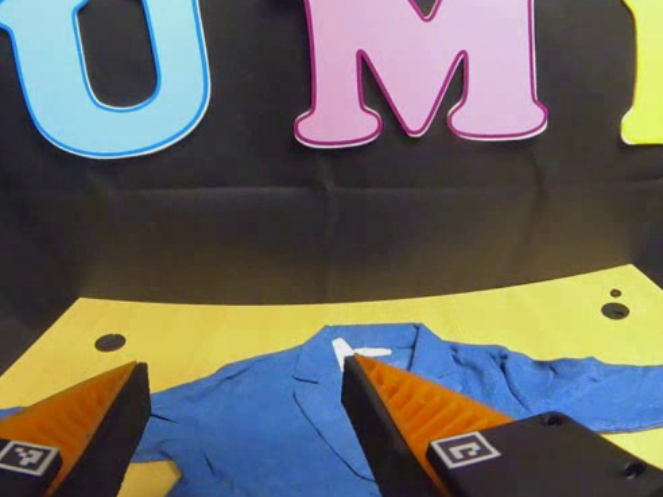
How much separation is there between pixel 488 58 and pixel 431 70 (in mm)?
81

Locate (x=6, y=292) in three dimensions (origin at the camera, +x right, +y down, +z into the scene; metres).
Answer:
(-0.642, 0.134, 0.690)

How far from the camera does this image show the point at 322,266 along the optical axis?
2.233 feet

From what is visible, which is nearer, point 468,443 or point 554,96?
point 468,443

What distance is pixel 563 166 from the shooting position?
1.890 feet

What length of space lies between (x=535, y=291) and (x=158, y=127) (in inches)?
27.48

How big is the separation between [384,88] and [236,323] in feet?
1.57

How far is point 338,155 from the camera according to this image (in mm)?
566

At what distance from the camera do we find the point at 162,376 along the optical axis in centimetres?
59.7

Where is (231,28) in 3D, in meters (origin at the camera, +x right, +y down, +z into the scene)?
(-0.114, -0.304, 0.453)

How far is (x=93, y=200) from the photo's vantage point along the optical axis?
1.927 ft

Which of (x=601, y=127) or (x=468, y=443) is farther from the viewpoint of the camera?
(x=601, y=127)

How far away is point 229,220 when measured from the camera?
621 mm

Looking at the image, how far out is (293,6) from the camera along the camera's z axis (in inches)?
17.34

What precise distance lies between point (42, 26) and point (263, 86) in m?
0.33

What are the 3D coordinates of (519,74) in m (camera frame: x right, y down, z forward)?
(0.262, -0.241, 0.491)

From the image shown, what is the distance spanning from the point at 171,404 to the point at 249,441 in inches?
4.76

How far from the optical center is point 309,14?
0.44m

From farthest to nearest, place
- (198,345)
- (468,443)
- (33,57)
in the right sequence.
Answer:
(198,345) → (33,57) → (468,443)

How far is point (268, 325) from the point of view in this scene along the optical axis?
0.70m

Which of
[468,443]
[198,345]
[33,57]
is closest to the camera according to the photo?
[468,443]

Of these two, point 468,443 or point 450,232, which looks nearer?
point 468,443

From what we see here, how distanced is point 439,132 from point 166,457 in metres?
0.57
